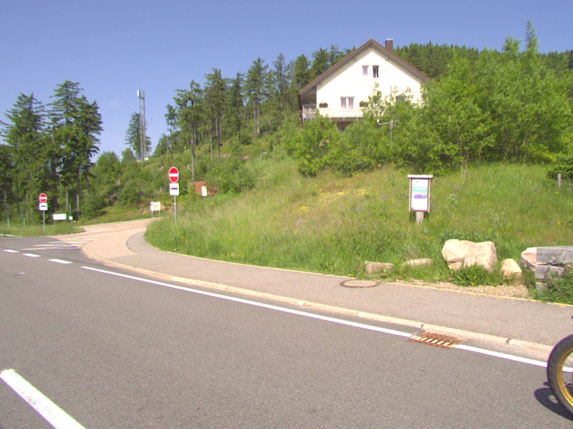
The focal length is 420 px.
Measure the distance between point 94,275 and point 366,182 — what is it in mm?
11444

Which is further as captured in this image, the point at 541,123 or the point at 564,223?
the point at 541,123

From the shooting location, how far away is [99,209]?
212 feet

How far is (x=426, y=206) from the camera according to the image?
1092 centimetres

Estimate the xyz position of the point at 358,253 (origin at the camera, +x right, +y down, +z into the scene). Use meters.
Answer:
(1.59, 0.82, 9.08)

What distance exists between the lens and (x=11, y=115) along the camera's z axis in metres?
79.4

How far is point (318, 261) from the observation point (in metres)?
9.51

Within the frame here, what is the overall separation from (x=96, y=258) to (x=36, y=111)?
237 feet

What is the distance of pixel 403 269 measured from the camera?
8040mm

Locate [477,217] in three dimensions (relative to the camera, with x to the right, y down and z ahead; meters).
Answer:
(4.80, 0.07, 10.29)

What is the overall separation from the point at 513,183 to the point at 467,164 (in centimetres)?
398

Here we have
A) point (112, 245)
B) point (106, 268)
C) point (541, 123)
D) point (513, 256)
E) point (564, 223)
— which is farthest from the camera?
point (112, 245)

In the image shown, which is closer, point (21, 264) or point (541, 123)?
point (21, 264)

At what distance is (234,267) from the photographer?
1046 cm

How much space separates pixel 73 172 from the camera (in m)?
64.2

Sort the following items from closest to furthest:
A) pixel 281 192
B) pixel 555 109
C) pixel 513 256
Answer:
1. pixel 513 256
2. pixel 555 109
3. pixel 281 192

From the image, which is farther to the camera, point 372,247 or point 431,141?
point 431,141

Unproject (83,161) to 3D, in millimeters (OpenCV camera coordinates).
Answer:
(-30937, -7872, 65499)

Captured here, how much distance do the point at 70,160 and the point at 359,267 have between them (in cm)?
6799

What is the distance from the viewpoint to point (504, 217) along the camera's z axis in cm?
997

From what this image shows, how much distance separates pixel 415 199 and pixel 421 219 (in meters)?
2.20

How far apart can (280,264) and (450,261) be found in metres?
3.99

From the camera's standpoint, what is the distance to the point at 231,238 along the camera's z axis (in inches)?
518
